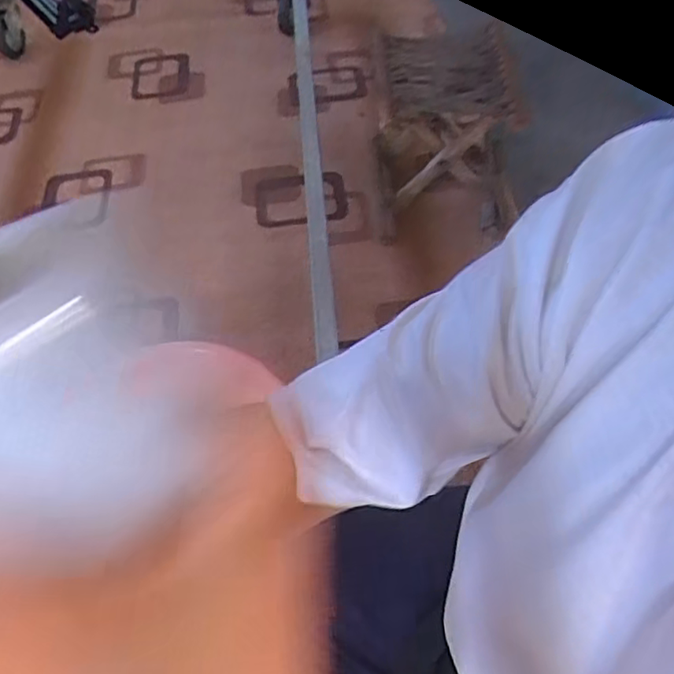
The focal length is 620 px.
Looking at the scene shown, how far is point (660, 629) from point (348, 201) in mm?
1105

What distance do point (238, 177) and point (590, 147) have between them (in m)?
0.753

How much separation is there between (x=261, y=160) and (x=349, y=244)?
0.329 meters

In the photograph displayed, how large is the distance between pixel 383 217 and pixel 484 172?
0.694ft

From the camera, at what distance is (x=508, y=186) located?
123.5cm

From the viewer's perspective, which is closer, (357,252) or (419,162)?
(357,252)

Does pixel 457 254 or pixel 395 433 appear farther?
pixel 457 254

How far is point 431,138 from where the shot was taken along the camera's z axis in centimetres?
128.7

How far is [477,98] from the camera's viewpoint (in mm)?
1018

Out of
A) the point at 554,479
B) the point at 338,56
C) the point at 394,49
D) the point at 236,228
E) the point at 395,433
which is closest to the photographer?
the point at 554,479

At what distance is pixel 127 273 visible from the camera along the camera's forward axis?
4.241ft

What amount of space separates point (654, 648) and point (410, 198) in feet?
3.463

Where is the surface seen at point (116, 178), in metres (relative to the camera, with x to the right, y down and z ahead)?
(-0.521, -0.376, 1.465)

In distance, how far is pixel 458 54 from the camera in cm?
104.1

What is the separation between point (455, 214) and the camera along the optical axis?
1.150m

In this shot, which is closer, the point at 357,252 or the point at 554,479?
the point at 554,479

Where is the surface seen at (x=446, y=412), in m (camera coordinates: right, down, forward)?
(0.043, 0.030, 0.246)

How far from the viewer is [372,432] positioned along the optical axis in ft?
0.862

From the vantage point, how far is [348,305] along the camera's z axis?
3.661 feet

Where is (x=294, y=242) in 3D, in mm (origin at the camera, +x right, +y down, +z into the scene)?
(-86, -192, 1265)

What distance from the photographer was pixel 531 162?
124.5cm

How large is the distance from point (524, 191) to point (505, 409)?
111.7cm

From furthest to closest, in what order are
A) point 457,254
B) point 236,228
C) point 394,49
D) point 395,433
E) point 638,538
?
1. point 236,228
2. point 457,254
3. point 394,49
4. point 395,433
5. point 638,538
